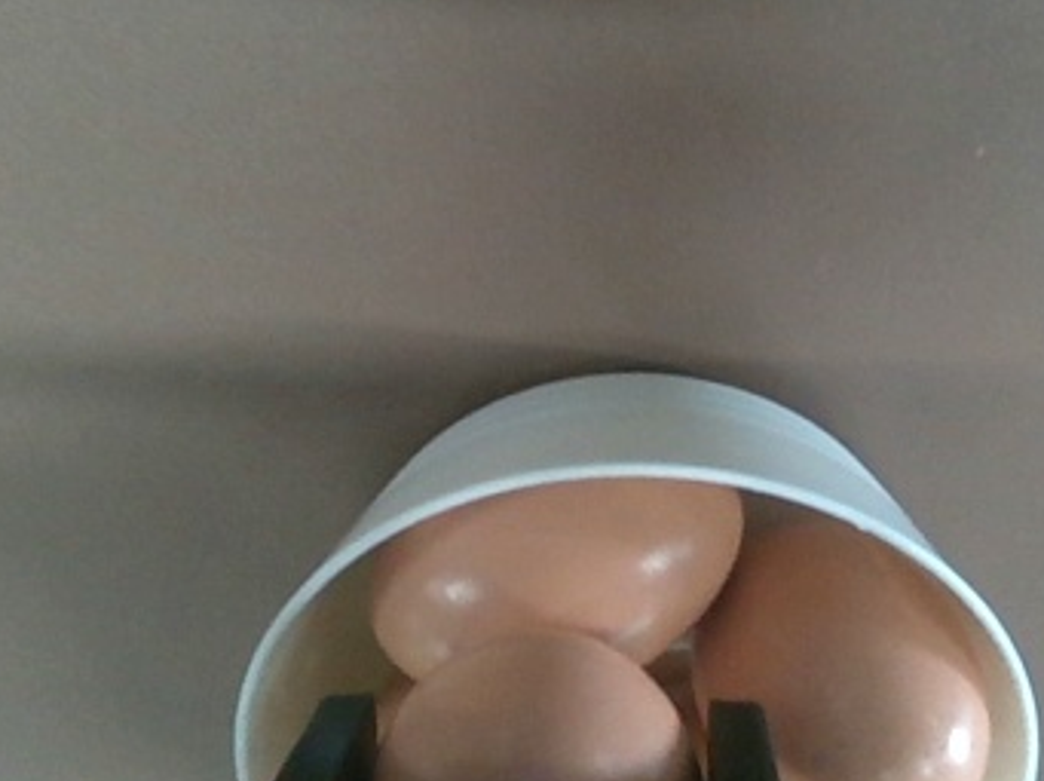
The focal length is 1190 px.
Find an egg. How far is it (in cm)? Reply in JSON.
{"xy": [834, 632], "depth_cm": 17.1}
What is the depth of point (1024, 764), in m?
0.174
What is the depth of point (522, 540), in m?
0.159
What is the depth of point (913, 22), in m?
0.168
